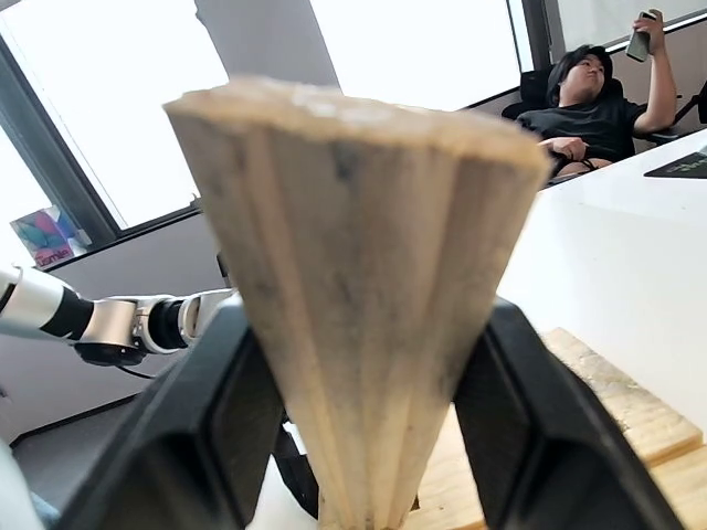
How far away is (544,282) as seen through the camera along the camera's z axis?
1.405ft

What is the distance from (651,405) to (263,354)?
0.847 ft

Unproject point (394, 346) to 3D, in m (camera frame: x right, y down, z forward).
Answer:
(0.007, 0.012, 0.063)

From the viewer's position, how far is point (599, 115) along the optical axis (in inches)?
49.14

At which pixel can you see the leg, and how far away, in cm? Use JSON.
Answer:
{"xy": [363, 243], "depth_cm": 5.5}

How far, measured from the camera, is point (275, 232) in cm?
5.6

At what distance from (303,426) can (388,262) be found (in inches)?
1.94

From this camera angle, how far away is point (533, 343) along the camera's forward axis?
0.06 meters

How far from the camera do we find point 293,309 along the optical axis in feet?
0.20

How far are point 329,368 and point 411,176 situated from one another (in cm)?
3.9

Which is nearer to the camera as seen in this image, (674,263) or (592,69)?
(674,263)

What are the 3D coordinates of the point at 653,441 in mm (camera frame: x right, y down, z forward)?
(173, 94, 195)

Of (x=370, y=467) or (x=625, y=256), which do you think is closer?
(x=370, y=467)

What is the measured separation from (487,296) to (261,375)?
0.153 ft

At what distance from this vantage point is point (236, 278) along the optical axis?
61 mm

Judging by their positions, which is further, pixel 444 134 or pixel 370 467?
pixel 370 467

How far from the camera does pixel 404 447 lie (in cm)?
8.0

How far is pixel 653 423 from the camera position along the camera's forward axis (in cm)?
20.2
